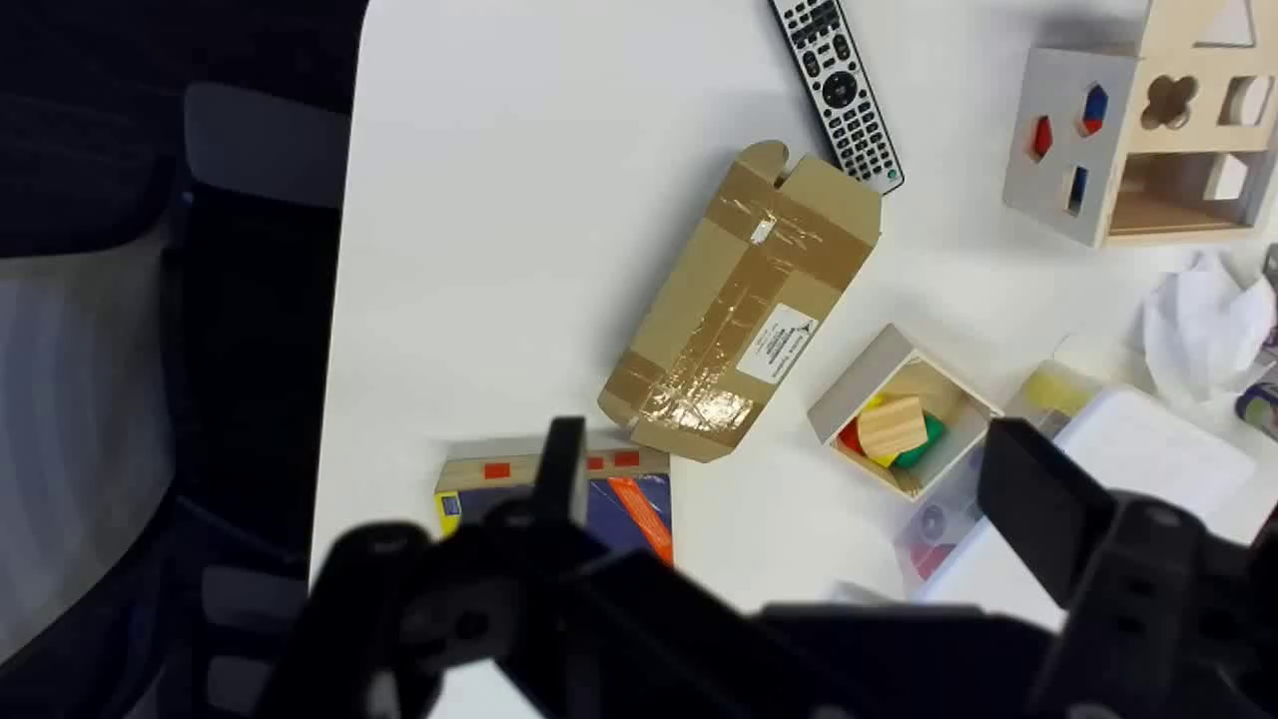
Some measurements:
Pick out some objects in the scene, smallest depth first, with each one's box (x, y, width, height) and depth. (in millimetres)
- wooden toy block: [1003, 0, 275, 248], 553 mm
- remote control: [771, 0, 134, 195], 601 mm
- brown cardboard box: [599, 141, 282, 320], 639 mm
- small wooden box: [808, 325, 194, 175], 713 mm
- crumpled white tissue: [1143, 253, 133, 154], 731 mm
- wooden toy block: [858, 396, 70, 61], 759 mm
- black chair: [0, 157, 176, 560], 856 mm
- black chair: [0, 85, 349, 634], 1050 mm

